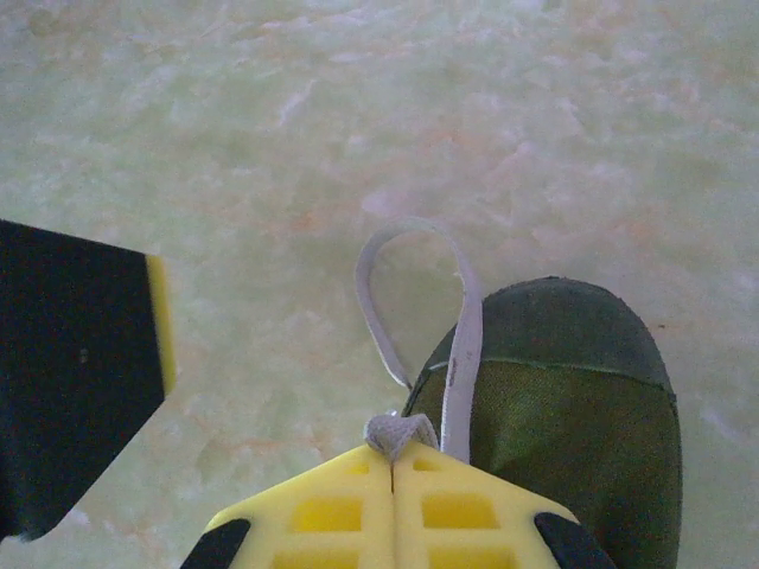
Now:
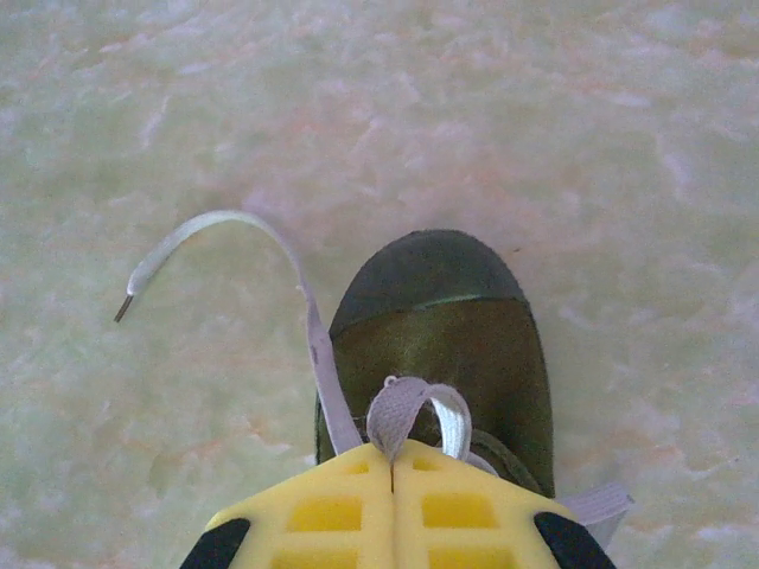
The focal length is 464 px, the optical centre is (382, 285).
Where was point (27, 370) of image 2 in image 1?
hidden
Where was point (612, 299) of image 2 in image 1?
out of view
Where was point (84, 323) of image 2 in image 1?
[179, 283]
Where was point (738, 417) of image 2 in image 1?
out of view
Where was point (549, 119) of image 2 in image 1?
[734, 184]
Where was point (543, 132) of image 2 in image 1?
[724, 197]
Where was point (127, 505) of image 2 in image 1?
[170, 480]
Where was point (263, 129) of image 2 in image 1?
[402, 131]
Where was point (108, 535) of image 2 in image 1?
[145, 504]
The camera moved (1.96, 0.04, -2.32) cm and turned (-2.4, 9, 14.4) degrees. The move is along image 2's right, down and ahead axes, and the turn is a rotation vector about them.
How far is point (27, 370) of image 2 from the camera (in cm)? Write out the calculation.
Match in image 1: hidden, so can't triangulate
Estimated depth: about 26.4 cm
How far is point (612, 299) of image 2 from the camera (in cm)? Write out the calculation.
Match in image 1: out of view, so can't triangulate
Estimated depth: about 22.9 cm
